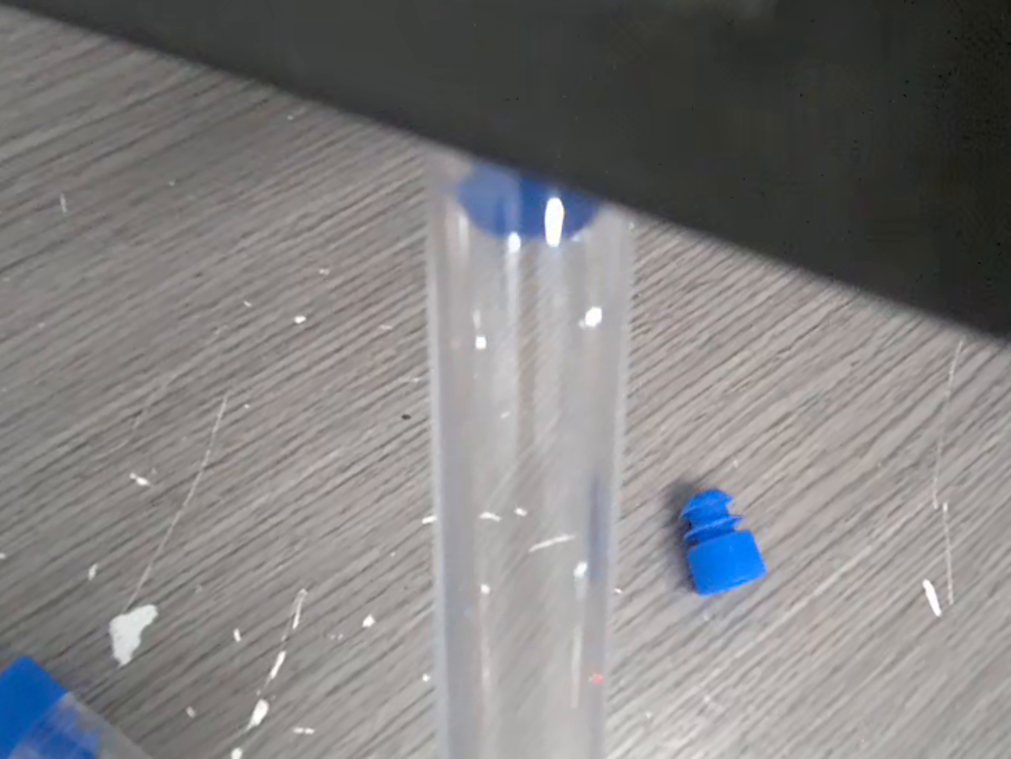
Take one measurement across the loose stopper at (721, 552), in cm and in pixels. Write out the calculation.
Actual size ≈ 2.2 cm
Endpoints: (701, 490), (734, 588)
Size in pixels = √((734 − 701)² + (588 − 490)²) = 103 px
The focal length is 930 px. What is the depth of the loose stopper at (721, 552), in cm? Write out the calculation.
Distance from the camera = focal length × actual size / size in pixels = 930 × 2.2 / 103 = 19.9 cm
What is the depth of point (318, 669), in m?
0.186
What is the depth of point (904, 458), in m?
0.239
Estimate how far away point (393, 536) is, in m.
0.195
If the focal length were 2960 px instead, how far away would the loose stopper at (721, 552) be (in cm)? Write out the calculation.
Distance from the camera = focal length × actual size / size in pixels = 2960 × 2.2 / 103 = 63.2 cm
